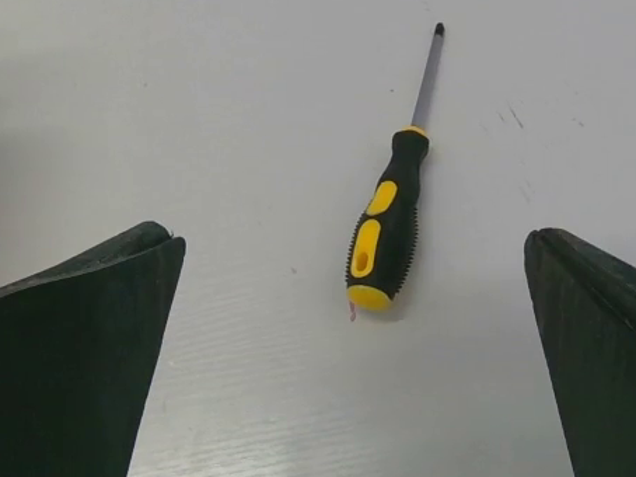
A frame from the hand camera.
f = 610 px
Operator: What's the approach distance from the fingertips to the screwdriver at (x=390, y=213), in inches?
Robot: ~3.3 in
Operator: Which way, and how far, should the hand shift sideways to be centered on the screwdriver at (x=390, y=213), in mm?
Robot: right 16 mm
